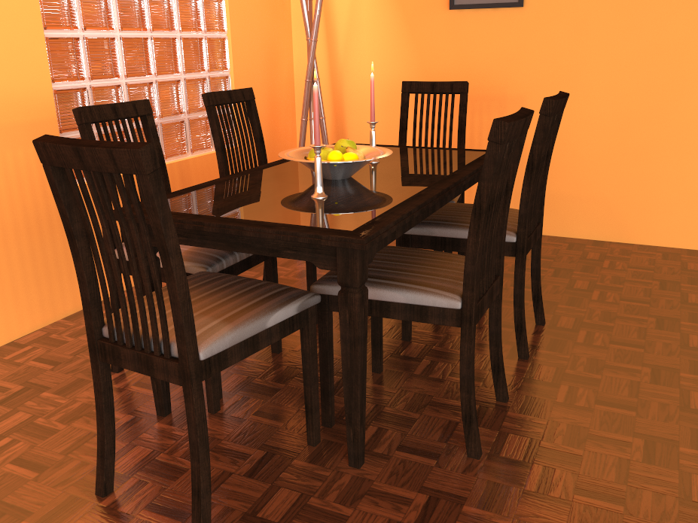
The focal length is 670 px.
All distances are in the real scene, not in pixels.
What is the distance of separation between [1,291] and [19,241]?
177mm

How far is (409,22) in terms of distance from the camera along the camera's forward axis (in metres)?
3.41

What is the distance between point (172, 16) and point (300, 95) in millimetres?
1055

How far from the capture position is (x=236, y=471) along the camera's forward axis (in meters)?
1.57

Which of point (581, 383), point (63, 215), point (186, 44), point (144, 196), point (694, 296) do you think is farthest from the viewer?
point (186, 44)

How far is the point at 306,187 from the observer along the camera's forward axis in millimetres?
1859

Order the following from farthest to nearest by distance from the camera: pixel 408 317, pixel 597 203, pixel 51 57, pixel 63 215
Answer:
pixel 597 203 → pixel 51 57 → pixel 408 317 → pixel 63 215

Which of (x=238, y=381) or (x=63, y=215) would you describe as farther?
(x=238, y=381)

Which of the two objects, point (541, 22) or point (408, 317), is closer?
point (408, 317)

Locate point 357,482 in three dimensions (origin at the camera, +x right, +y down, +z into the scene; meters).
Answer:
(0.02, 0.50, 1.52)

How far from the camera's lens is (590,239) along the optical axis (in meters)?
3.33

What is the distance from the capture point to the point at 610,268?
291cm

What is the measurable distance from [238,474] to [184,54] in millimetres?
2045

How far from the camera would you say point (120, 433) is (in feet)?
5.71

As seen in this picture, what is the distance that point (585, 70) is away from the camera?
10.2 ft

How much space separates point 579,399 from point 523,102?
1.86 metres

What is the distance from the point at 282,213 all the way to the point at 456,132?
2.10 m

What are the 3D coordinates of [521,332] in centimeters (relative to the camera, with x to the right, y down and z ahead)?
(54, 22, 207)

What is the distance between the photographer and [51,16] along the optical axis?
2.32 metres

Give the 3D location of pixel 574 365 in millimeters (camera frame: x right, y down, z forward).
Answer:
(692, 320, 2044)

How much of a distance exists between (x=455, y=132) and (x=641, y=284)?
1256 mm

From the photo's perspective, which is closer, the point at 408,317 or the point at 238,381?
the point at 408,317

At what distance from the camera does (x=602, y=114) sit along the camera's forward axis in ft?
10.3
